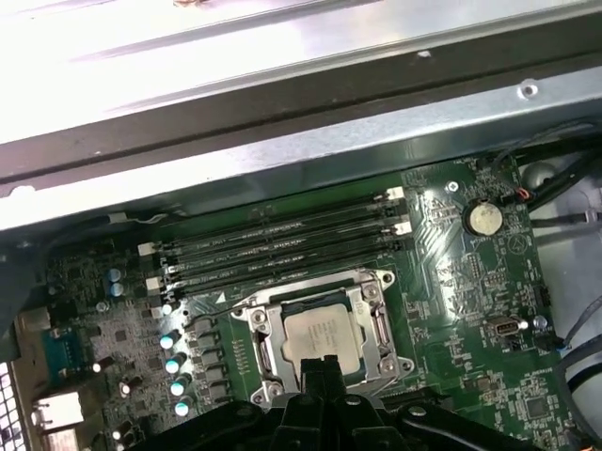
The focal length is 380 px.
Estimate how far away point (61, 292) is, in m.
0.227
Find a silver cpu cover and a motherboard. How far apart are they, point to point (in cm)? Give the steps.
Silver cpu cover: at (297, 321), depth: about 22.2 cm
Motherboard: at (404, 272), depth: about 23.1 cm
Offset across the image: about 7.2 cm
Depth offset = 23.1 - 22.2 = 0.9 cm
Distance = sqrt(offset across the image^2 + depth offset^2) = sqrt(7.2^2 + 0.9^2) = 7.3 cm
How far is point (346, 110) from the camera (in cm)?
8.1
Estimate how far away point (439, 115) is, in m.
0.082
